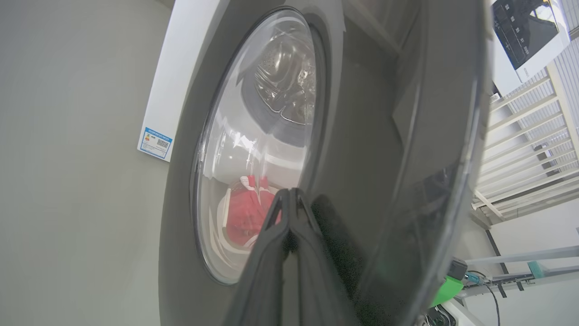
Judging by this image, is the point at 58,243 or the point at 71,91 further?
the point at 71,91

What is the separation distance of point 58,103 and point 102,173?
238mm

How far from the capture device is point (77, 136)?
0.578 meters

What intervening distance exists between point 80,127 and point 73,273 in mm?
396

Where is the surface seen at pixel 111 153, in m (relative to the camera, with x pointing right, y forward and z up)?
(-0.512, 0.620, 0.053)

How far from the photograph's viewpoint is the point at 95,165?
578 millimetres

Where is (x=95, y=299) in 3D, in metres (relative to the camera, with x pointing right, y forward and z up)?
(-0.421, 0.453, -0.278)

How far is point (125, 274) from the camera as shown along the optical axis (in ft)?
1.676

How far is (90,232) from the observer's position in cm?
50.2

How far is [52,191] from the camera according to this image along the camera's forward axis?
487 mm

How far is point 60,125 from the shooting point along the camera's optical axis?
1.843 feet

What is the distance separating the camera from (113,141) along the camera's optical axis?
0.639m

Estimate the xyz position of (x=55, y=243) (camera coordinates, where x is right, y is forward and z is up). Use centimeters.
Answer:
(-50.9, 45.0, -15.6)

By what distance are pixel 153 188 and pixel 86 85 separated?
39.4cm

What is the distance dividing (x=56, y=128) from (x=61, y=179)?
5.96 inches

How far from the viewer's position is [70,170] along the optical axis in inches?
20.98

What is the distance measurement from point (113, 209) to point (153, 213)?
9.5 cm

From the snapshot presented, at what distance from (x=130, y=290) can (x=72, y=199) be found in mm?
261

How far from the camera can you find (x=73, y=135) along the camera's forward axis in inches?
22.52
